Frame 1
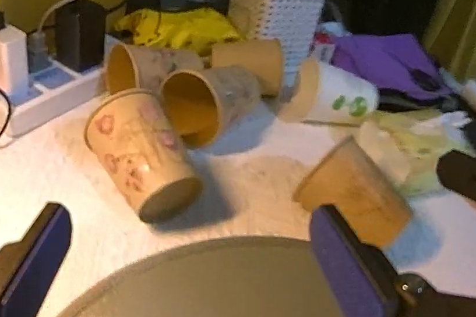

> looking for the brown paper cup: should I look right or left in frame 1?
Left.
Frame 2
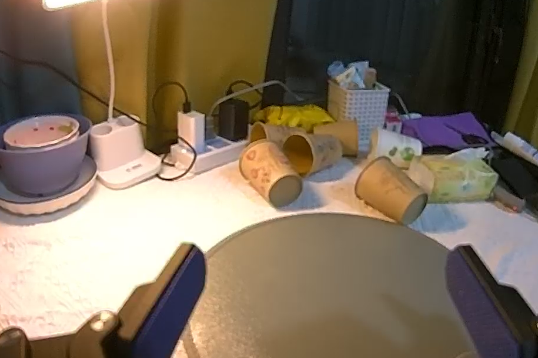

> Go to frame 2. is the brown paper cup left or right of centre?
Right.
